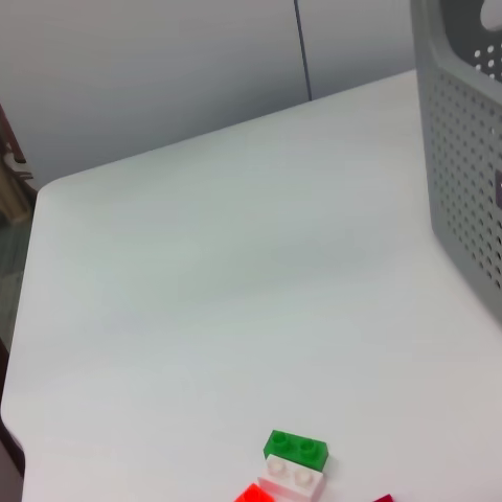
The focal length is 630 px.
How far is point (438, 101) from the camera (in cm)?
37.9
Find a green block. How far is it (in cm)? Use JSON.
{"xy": [306, 452], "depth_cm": 33.2}
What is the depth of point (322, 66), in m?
0.790
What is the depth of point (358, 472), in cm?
32.6
